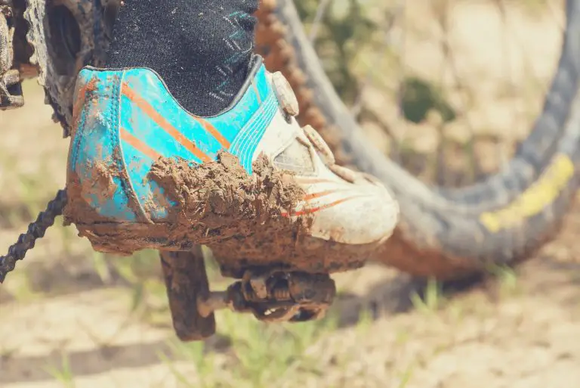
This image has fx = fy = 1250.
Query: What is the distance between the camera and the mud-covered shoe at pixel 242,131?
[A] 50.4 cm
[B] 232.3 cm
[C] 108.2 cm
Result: C
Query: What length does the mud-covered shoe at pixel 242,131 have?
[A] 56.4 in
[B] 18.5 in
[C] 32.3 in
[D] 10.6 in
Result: D
